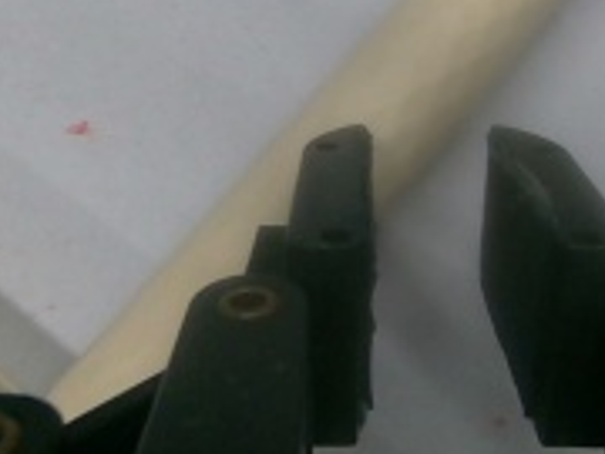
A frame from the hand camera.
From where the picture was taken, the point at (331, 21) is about 14.2cm away.
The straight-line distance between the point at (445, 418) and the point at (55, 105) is 8.9cm.
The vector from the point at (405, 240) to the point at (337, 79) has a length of 3.1cm.
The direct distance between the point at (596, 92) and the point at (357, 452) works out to 8.0cm.
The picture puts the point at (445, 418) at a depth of 12.0cm.
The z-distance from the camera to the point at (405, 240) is 12.9cm.
